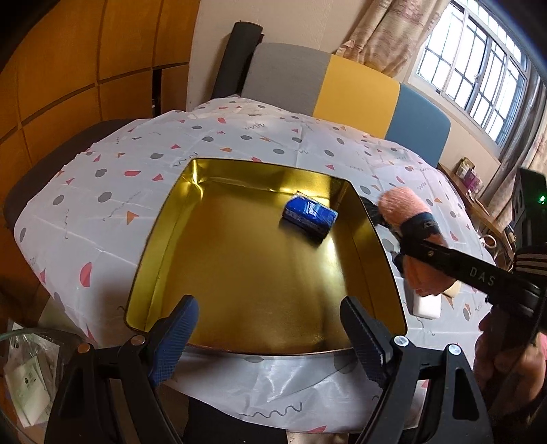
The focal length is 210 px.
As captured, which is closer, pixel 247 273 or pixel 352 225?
pixel 247 273

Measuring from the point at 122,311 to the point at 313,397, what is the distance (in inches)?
8.98

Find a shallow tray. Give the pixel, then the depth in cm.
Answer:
(239, 273), 24.9 cm

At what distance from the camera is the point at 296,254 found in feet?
0.928

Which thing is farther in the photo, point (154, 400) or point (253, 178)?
point (253, 178)

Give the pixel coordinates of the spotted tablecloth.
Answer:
(113,191)

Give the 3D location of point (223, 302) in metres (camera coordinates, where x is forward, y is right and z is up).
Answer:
(0.220, -0.050, -0.070)

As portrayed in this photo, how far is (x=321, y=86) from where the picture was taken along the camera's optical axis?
2.611 feet

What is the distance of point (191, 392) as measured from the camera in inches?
6.31

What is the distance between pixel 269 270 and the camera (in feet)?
0.851

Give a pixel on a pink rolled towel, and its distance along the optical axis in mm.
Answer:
(403,208), 183 mm

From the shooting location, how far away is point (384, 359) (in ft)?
0.204

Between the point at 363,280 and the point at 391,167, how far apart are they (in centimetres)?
55.8

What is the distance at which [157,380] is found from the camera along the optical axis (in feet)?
0.186

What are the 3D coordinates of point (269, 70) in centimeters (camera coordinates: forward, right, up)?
(79.9, 0.4, 84.0)

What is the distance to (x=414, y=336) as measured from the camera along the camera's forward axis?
22.8 centimetres

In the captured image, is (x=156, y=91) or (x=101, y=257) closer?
(x=101, y=257)

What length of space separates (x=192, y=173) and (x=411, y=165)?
779mm

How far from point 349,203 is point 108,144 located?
602 mm

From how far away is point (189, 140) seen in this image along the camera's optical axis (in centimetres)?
45.4
